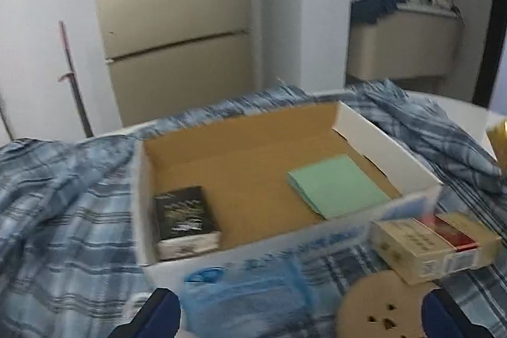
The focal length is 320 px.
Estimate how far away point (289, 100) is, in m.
0.462
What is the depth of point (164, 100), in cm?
105.3
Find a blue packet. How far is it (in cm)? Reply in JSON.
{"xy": [244, 305], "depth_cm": 18.5}
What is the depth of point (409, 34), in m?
1.425
